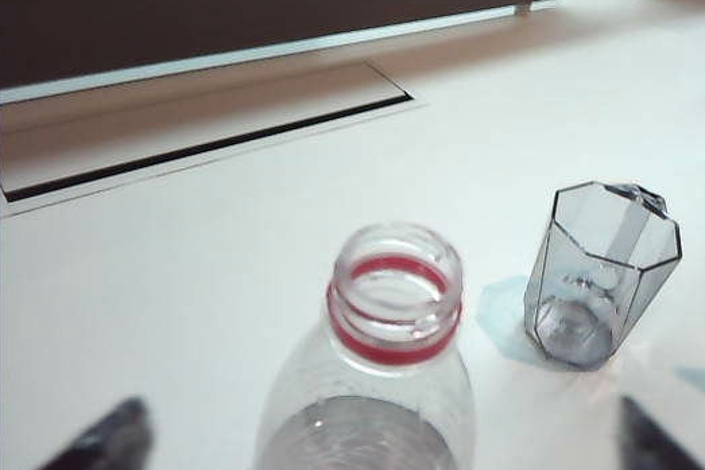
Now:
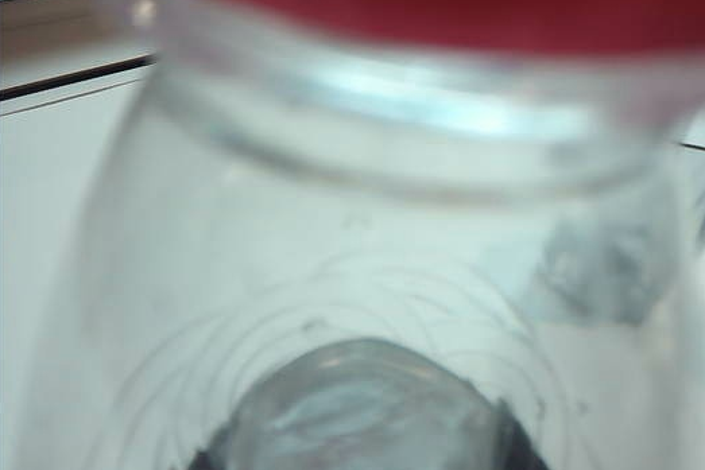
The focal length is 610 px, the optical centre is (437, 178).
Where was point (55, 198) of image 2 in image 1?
[180, 247]
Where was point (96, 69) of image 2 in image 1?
[205, 141]
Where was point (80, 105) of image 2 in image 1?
[195, 172]
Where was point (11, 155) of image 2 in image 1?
[149, 211]
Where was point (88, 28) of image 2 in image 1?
[198, 104]
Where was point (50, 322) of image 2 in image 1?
[180, 339]
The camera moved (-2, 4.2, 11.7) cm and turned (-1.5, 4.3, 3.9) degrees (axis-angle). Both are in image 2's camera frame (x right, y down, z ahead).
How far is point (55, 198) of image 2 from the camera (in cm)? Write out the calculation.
Same point in image 1: (180, 247)
Lens distortion: small
With the camera's turn undone = (180, 247) rotated by (1.5, -4.3, -3.9) degrees = (130, 252)
Shift in x = 130 - 55 = 75 px
Pixels from centre = 130 - 437 = -307 px
Depth = (focal length * move right - pixels from centre * move ahead) / shift = (610 * (-2) - (-307) * 11.7) / 75 = (-1220 - (-3591.9)) / 75 = 2371.9 / 75 = 31.6 cm
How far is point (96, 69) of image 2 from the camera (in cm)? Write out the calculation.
Same point in image 1: (205, 141)
Lens distortion: small
With the camera's turn undone = (205, 141) rotated by (1.5, -4.3, -3.9) degrees = (148, 141)
Shift in y = 141 - 69 = 72 px
Pixels from centre = 141 - 178 = -37 px
Depth = (focal length * move down - pixels from centre * move ahead) / shift = (610 * 4.2 - (-37) * 11.7) / 72 = (2562 - (-432.9)) / 72 = 2994.9 / 72 = 41.6 cm
